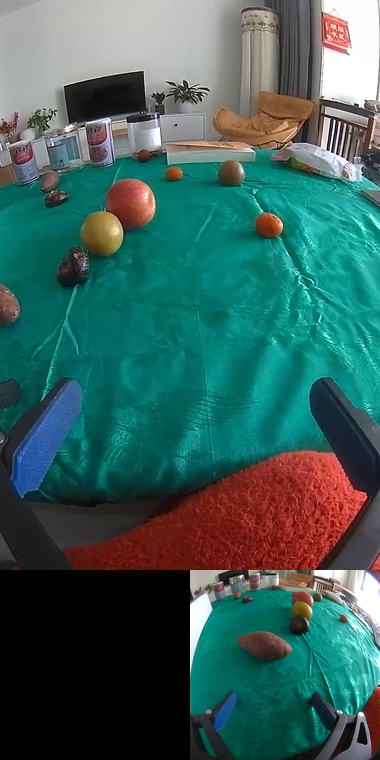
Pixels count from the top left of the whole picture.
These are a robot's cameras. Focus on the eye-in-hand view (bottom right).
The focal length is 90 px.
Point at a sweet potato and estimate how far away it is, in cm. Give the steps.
Pixel: (264, 647)
Edge pixels: (258, 657), (270, 632)
Span in pixels = √((270 − 258)² + (657 − 632)²) = 28 px
Physical span ≈ 3.9 cm
Depth = focal length × physical span / span in pixels = 90 × 3.9 / 28 = 12.5 cm
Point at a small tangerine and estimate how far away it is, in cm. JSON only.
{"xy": [343, 618], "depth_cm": 21.6}
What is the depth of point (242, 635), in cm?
13.4
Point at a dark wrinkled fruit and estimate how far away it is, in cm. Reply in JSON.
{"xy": [299, 624], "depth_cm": 15.9}
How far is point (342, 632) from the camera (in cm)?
19.0
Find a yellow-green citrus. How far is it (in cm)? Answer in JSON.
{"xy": [302, 610], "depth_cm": 16.6}
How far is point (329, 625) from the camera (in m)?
0.20
